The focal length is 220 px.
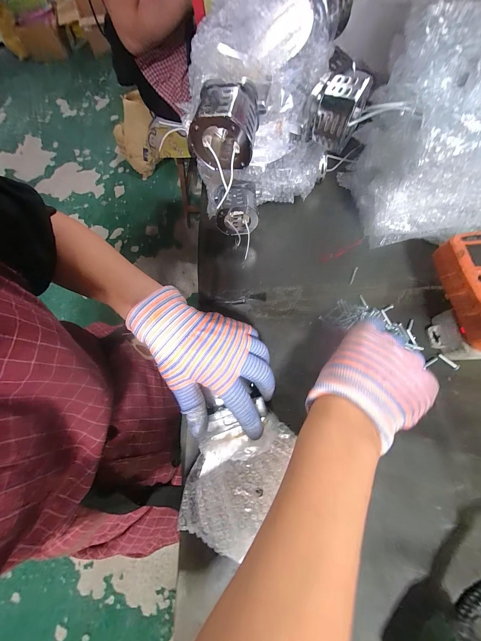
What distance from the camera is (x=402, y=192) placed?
10.00 inches

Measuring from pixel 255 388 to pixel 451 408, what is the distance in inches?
8.63

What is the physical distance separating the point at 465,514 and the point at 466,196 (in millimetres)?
327

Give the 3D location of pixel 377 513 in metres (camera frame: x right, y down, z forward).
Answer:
(0.139, 0.195, 0.225)

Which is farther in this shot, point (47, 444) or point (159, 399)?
point (159, 399)

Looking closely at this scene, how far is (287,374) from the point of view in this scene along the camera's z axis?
271mm

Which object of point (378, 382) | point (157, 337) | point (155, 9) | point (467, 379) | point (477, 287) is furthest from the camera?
point (155, 9)

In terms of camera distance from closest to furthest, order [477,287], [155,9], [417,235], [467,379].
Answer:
[477,287] → [467,379] → [417,235] → [155,9]

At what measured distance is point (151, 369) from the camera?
351 millimetres

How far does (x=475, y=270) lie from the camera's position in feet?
0.75

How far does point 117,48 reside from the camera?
27.59 inches

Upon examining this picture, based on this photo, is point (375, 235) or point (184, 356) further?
point (375, 235)

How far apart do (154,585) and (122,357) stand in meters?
1.03

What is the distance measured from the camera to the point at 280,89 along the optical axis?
20.5 cm

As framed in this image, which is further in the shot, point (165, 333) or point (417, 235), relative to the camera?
point (417, 235)

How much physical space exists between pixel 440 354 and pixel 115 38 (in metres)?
1.17

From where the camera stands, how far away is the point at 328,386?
18.2cm

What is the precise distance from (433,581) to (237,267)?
0.38 meters

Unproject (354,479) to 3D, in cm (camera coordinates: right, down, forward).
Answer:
(7.2, 10.1, 14.1)

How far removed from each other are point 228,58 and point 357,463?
1.051 feet

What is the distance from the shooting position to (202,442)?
0.723 ft

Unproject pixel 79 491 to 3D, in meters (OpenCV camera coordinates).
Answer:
(-0.165, 0.175, 0.227)

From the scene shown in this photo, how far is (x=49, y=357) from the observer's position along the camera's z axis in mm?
178
